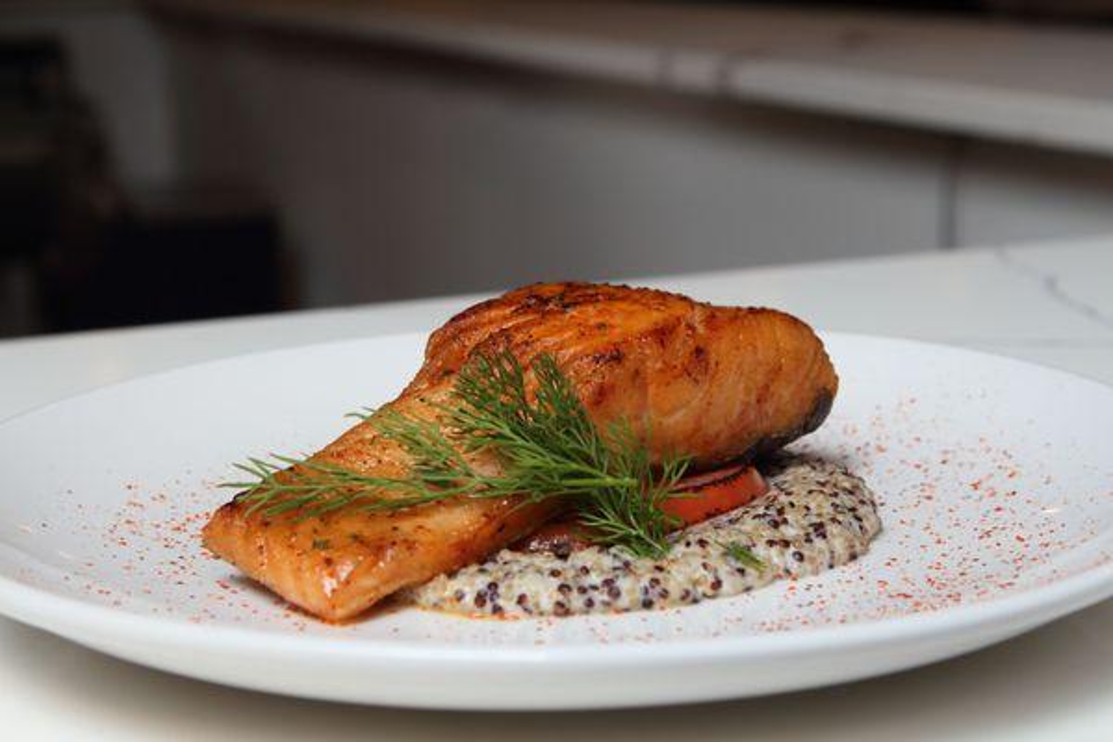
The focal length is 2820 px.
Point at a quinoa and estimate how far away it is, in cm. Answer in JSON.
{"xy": [694, 557], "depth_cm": 59.6}
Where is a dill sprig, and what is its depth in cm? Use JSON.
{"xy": [507, 436], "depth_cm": 61.9}
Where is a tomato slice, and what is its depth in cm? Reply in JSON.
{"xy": [679, 507], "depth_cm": 63.5}
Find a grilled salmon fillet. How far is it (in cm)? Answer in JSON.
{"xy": [611, 373], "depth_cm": 62.0}
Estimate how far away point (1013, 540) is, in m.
0.620
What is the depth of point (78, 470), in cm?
66.7
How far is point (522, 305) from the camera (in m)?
0.653
